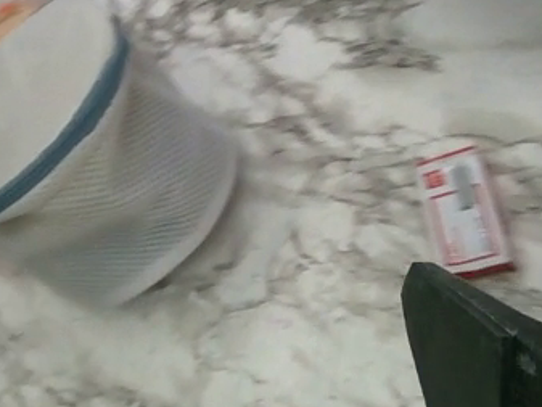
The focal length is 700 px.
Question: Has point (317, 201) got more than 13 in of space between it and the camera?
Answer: Yes.

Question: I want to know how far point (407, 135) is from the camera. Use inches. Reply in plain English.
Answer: The z-distance from the camera to point (407, 135) is 16.9 in.

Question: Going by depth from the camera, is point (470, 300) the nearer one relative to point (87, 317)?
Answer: Yes.

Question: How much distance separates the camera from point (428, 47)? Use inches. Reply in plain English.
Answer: Seen from the camera, point (428, 47) lies at a depth of 17.6 in.

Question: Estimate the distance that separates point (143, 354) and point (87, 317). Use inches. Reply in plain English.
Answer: The distance separating point (143, 354) and point (87, 317) is roughly 2.3 in.

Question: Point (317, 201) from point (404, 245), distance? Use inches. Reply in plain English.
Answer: Between point (317, 201) and point (404, 245), the distance is 2.5 in.

